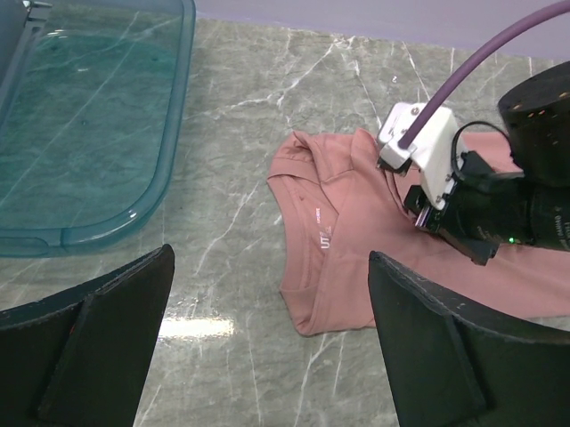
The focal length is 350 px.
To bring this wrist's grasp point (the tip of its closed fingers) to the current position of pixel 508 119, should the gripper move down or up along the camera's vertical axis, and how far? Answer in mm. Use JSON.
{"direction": "up", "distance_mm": 74}

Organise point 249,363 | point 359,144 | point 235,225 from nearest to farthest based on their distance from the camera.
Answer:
point 249,363 < point 235,225 < point 359,144

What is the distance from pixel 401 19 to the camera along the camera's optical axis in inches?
21.42

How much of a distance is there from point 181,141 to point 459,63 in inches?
18.52

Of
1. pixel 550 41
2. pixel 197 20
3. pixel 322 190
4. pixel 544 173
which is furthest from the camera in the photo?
pixel 550 41

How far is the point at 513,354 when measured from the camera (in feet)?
0.179

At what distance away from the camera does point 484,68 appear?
0.578 m

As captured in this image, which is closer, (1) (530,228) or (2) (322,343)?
(1) (530,228)

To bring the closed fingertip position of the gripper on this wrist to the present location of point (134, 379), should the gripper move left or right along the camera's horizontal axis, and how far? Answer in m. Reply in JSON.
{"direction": "left", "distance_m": 0.042}

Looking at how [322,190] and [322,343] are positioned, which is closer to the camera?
[322,343]

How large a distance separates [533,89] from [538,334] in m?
0.191

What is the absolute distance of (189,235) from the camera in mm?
376

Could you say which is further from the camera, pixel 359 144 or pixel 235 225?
pixel 359 144

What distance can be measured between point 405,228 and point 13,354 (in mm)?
402

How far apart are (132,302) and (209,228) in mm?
276

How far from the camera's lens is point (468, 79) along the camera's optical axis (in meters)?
0.560

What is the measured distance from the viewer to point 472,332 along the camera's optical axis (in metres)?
0.068

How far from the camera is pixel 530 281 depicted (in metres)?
0.414

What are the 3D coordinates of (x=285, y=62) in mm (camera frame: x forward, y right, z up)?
(509, 2, 224)

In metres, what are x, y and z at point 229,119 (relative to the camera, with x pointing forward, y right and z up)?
(0.450, -0.070, 0.124)

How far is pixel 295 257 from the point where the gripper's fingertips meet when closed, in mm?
235

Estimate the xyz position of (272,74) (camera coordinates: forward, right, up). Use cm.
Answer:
(49.5, -1.5, 20.2)

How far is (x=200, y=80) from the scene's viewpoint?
18.50 inches

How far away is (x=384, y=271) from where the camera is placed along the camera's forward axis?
126mm

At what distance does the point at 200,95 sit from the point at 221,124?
0.054 meters

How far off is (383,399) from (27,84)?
544 mm

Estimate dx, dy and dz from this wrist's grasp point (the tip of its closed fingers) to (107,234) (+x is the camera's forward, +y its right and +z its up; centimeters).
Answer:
(13.1, -13.7, 0.3)
